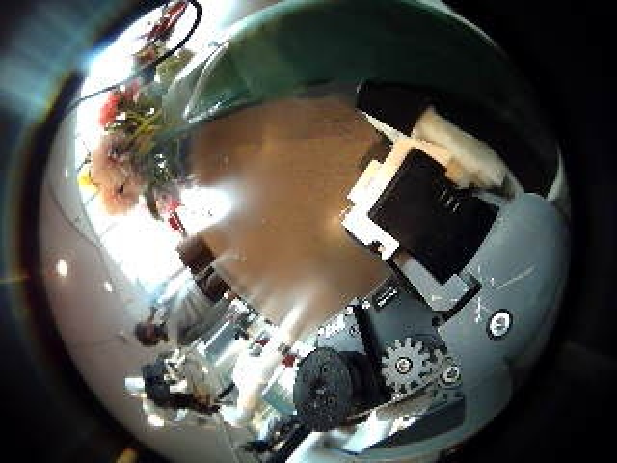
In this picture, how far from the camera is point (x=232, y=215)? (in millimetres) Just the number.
176
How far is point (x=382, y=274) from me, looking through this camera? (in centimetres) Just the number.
9.9
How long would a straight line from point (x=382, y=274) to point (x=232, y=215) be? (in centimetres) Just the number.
17.8
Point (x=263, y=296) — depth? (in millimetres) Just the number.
323
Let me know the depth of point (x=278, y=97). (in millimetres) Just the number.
66
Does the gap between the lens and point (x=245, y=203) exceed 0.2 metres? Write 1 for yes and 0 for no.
0
